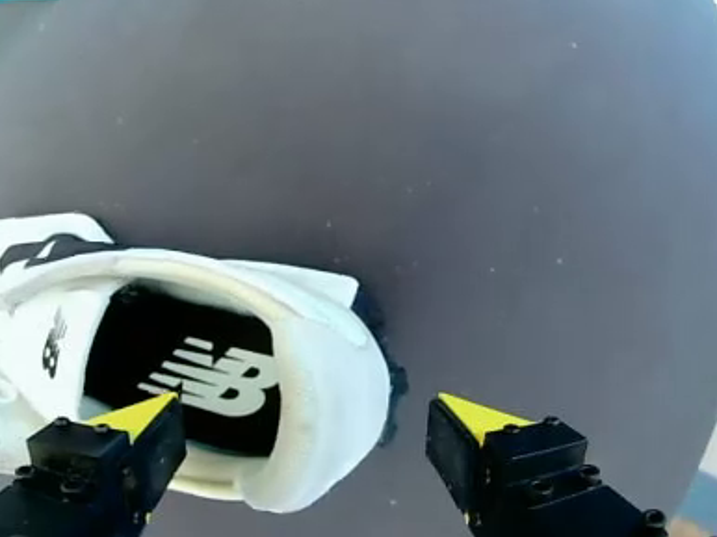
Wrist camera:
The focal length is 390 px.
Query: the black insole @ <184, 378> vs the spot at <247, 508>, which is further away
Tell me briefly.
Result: the spot at <247, 508>
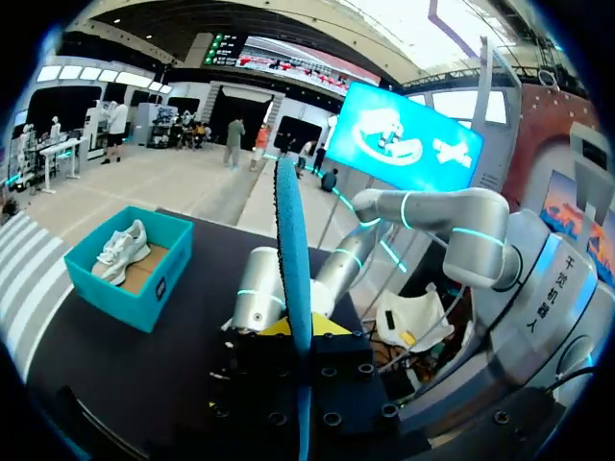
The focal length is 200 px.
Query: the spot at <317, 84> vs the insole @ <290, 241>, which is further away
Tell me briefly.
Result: the spot at <317, 84>
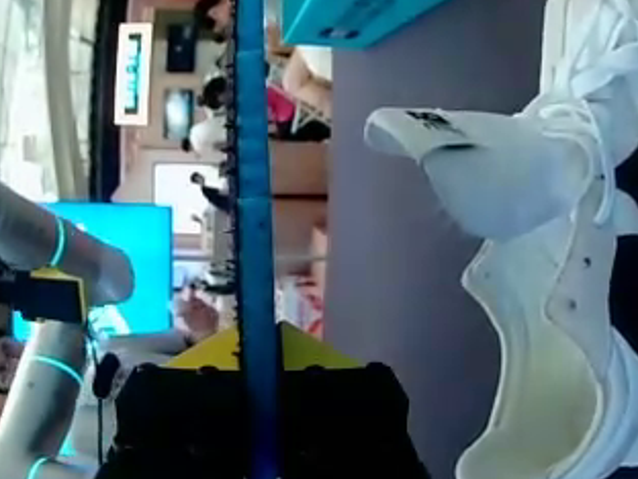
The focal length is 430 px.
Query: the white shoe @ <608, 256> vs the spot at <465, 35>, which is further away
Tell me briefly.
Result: the spot at <465, 35>
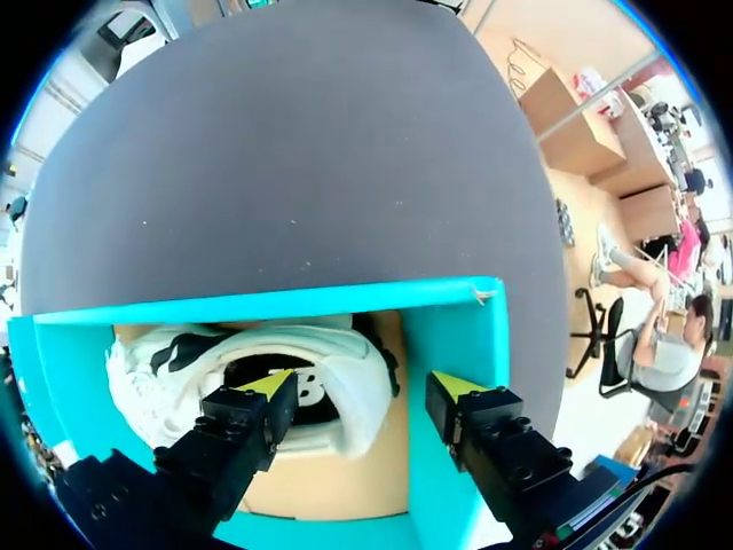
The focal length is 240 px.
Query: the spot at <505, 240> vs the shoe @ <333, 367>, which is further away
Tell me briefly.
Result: the spot at <505, 240>
